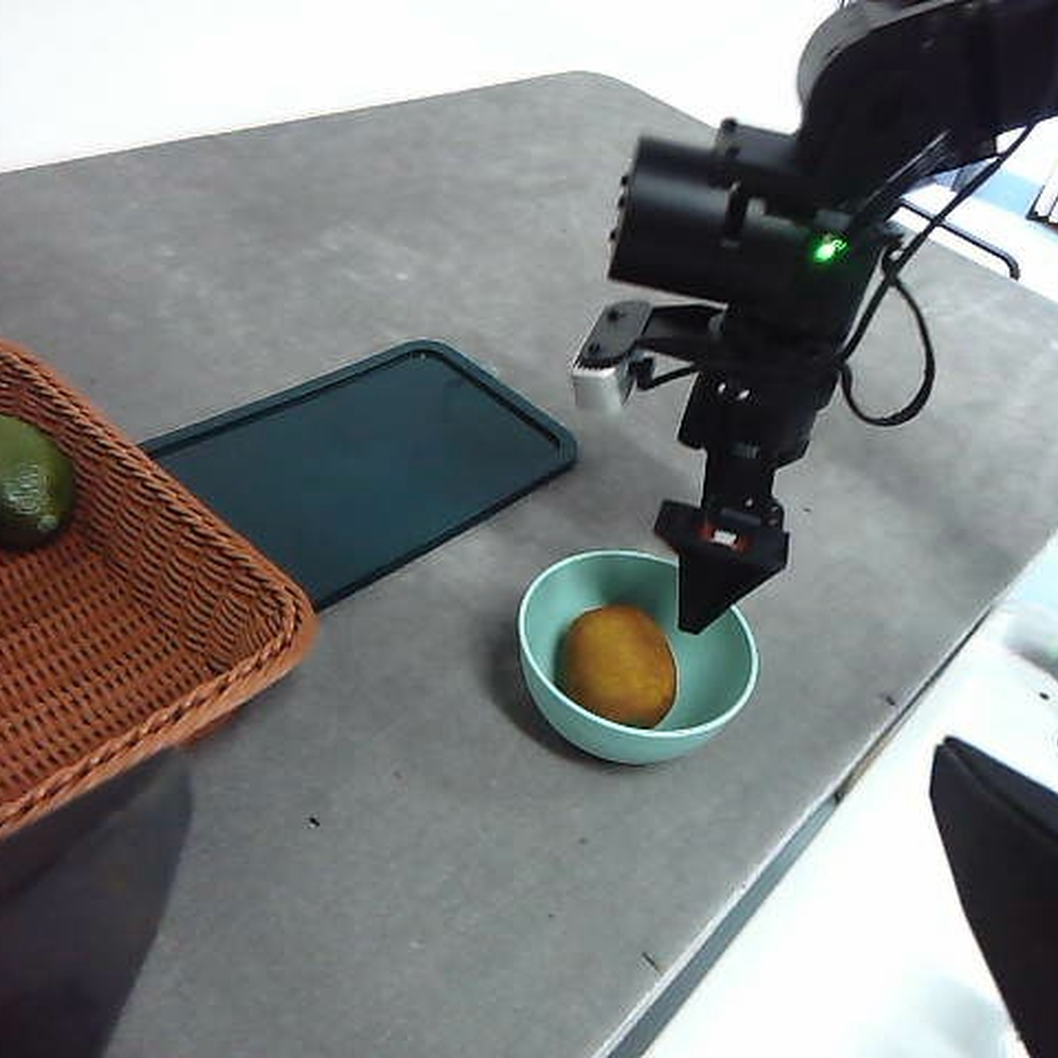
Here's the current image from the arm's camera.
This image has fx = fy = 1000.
From the image, the width of the orange-brown fruit is estimated at 57 millimetres.
The distance from the camera to the mint-green bowl is 470 millimetres.
The Euclidean distance from the desk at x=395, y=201 to the plate at x=360, y=461 measures 374 millimetres.
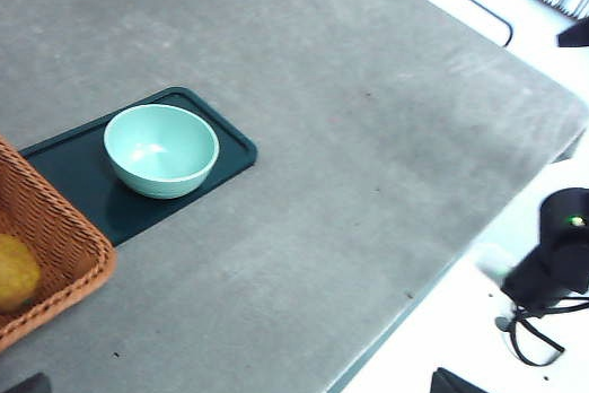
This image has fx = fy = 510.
From the image, the width of the empty mint-green bowl is estimated at 125 millimetres.
The distance from the camera to the brown wicker basket is 463 millimetres.
The Euclidean distance from the empty mint-green bowl at x=161, y=148 to the golden fruit at x=3, y=273 measures 255 millimetres.
